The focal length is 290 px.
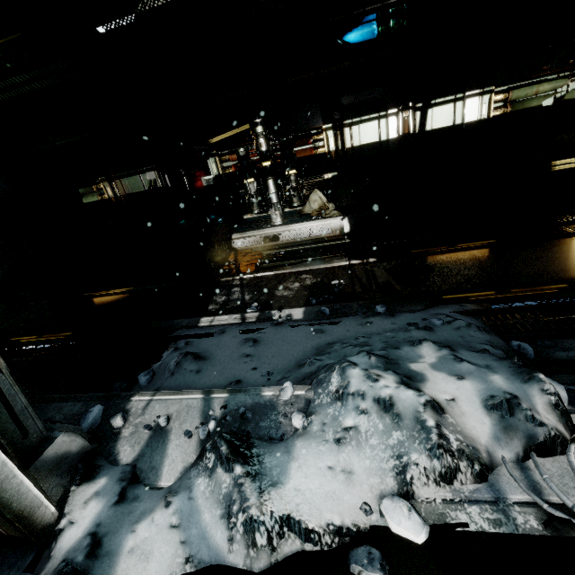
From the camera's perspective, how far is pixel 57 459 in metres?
1.75

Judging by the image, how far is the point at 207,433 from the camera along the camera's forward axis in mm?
1979

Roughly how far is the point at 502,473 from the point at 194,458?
174 centimetres

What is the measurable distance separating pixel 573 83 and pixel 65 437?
1112 centimetres

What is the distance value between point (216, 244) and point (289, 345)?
16.0 ft

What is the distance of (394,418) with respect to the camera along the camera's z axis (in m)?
1.60

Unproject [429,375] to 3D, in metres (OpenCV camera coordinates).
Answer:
(0.95, 0.59, 1.93)

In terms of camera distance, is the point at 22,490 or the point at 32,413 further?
the point at 32,413

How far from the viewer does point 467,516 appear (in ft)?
4.32

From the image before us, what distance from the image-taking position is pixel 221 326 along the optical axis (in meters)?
4.22

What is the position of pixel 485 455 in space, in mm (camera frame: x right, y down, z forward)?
(1026, 867, 1488)

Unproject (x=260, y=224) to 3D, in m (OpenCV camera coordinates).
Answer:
(-0.75, -1.74, 7.91)

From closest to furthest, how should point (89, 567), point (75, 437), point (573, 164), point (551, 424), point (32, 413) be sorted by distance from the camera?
point (89, 567) < point (551, 424) < point (32, 413) < point (75, 437) < point (573, 164)

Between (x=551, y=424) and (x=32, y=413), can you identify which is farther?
(x=32, y=413)

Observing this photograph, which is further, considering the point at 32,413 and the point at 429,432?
the point at 32,413

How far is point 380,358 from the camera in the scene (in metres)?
2.13

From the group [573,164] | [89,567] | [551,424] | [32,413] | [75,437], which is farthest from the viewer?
[573,164]

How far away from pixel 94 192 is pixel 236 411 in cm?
1055

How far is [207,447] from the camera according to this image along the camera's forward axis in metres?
1.70

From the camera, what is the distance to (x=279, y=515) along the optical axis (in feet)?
4.42

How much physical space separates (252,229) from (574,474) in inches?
274

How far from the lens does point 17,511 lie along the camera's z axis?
4.87 feet

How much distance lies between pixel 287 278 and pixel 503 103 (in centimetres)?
714
